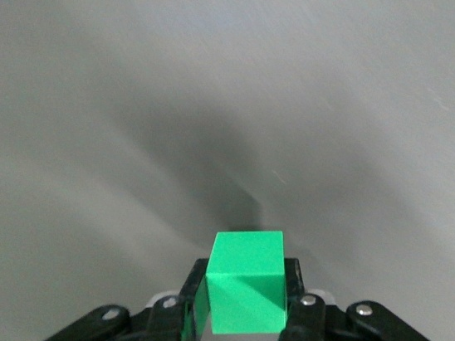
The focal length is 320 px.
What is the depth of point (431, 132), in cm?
16.3
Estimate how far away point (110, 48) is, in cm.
15.7
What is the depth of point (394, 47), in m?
0.149
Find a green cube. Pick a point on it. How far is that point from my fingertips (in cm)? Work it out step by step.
Where the fingertips would meet: at (248, 291), depth ≈ 16.4 cm
Green cube: at (246, 280), depth ≈ 14.1 cm
Ahead = object depth - fingertip depth = 14.1 - 16.4 = -2.3 cm
Right of the fingertips ≈ 0.1 cm
Down from the fingertips ≈ -1.3 cm
Distance = √(ahead² + right² + down²) = √((-2.3)² + 0.1² + (-1.3)²) = 2.6 cm
